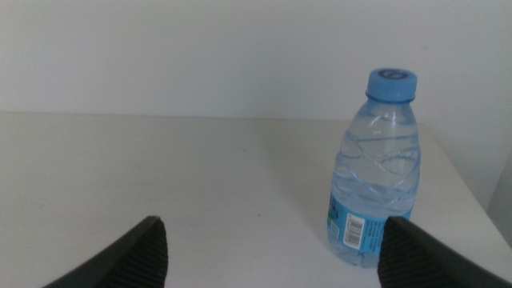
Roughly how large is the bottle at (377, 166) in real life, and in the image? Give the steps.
True span ≈ 16.1 cm
Edge pixels: (360, 266), (395, 69)
Span in pixels = √((395 - 360)² + (266 - 69)²) = 200 px
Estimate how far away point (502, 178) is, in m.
0.56
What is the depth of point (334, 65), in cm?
50.8
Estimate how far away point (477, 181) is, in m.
0.58
